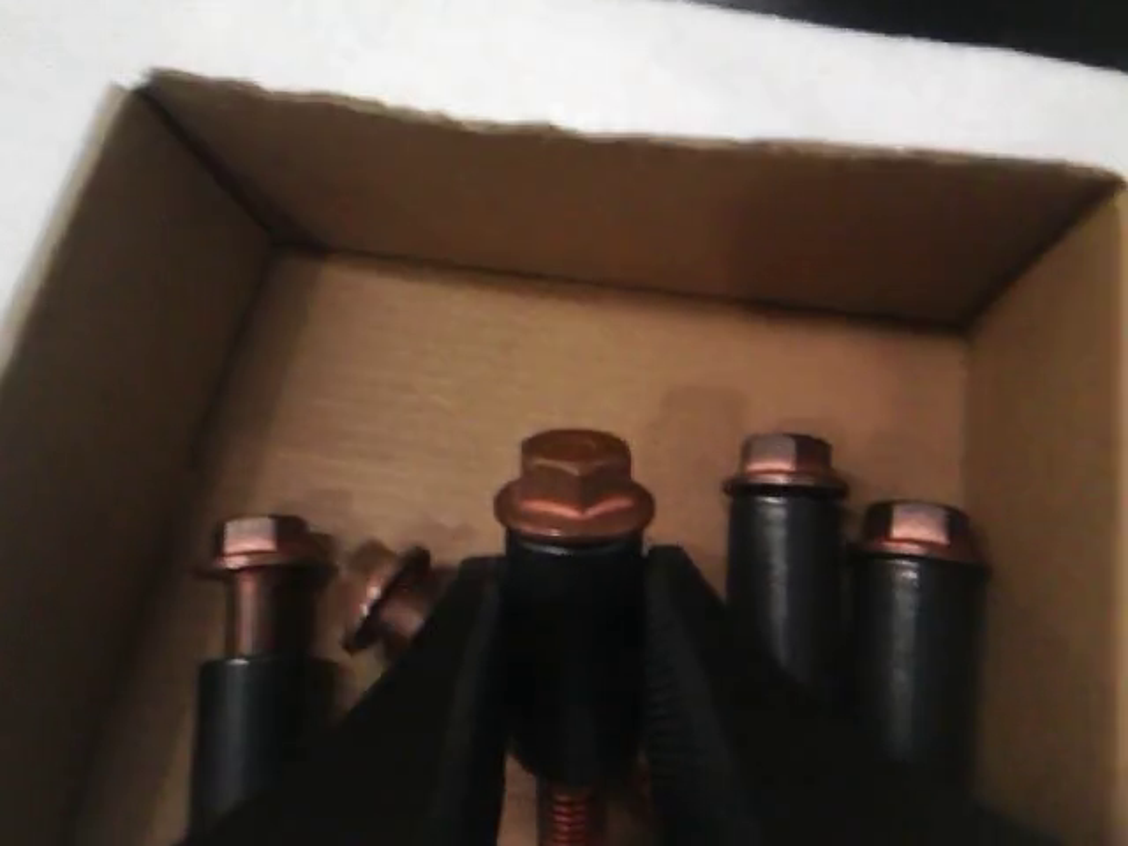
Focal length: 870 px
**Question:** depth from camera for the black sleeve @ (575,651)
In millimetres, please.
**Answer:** 100 millimetres.

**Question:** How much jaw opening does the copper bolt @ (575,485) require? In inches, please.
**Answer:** Around 0.7 inches across.

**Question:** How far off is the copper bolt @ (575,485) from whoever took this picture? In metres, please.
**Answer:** Around 0.096 metres.

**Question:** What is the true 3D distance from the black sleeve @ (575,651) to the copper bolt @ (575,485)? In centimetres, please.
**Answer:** My estimate is 2.0 centimetres.

